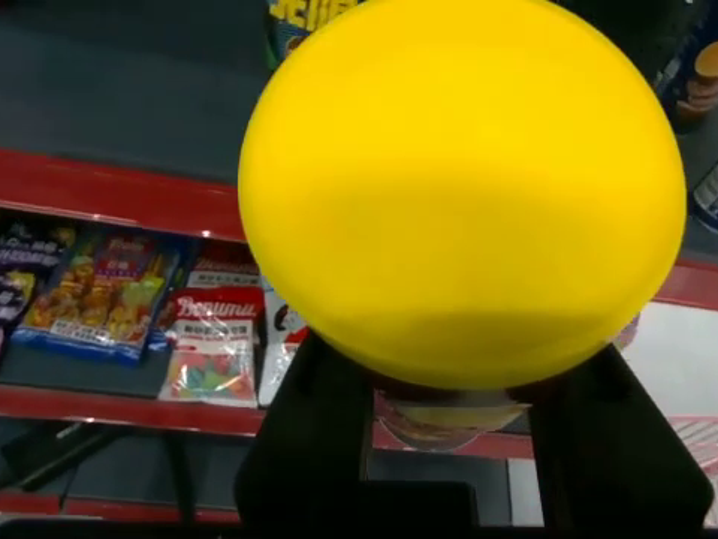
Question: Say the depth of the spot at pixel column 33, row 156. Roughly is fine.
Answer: 36 cm.

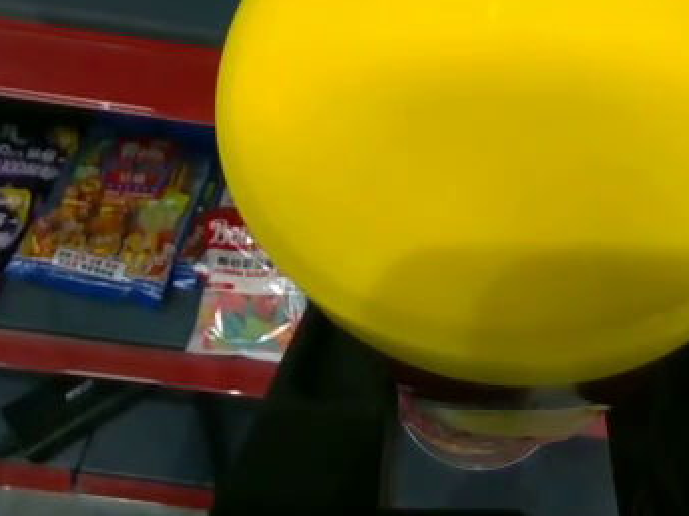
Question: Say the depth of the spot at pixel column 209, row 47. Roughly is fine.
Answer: 35 cm.

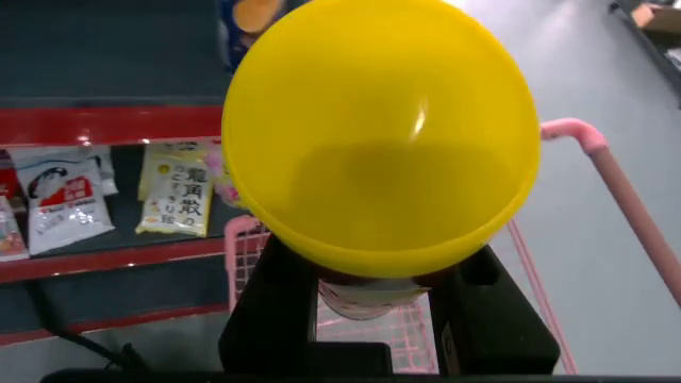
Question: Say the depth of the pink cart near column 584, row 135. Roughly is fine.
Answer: 55 cm.

